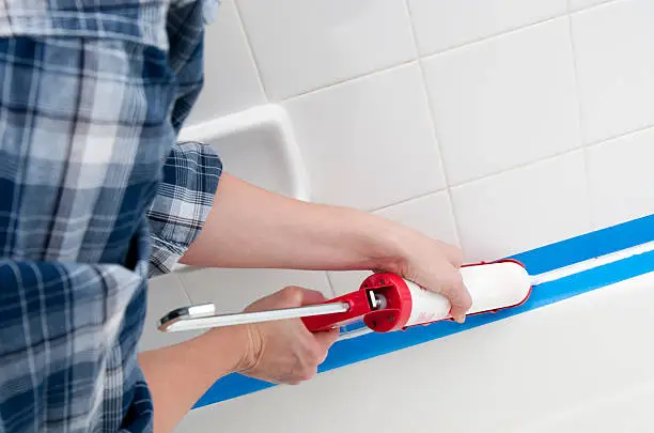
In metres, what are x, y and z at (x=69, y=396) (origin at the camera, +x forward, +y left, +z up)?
(0.45, 0.18, -0.12)

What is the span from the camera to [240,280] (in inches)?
36.6

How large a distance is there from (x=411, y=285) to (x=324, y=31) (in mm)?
317

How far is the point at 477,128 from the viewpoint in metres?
0.88

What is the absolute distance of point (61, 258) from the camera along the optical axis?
42cm

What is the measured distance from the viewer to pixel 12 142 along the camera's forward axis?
376 millimetres

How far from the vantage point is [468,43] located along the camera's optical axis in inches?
31.9

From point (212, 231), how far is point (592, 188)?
1.92ft

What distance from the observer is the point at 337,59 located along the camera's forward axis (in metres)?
0.80

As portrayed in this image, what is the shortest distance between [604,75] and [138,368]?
0.69 m

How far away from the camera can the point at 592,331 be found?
37.5 inches

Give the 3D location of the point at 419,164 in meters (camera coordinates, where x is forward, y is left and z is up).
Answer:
(0.89, -0.13, 0.07)

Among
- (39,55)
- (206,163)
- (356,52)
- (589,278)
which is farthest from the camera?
(589,278)

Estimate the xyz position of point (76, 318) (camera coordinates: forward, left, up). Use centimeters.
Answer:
(41, 16, -6)

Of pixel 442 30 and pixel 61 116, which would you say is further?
pixel 442 30

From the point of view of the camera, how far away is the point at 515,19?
0.81m

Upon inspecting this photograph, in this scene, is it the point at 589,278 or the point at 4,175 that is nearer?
the point at 4,175

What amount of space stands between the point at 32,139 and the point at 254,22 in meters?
0.43

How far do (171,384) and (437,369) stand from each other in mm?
424

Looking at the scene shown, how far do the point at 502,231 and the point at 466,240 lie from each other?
2.2 inches

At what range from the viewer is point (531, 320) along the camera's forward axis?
94cm

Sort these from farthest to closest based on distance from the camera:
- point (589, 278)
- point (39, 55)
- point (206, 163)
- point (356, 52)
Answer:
point (589, 278)
point (356, 52)
point (206, 163)
point (39, 55)

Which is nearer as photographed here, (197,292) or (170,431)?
(170,431)
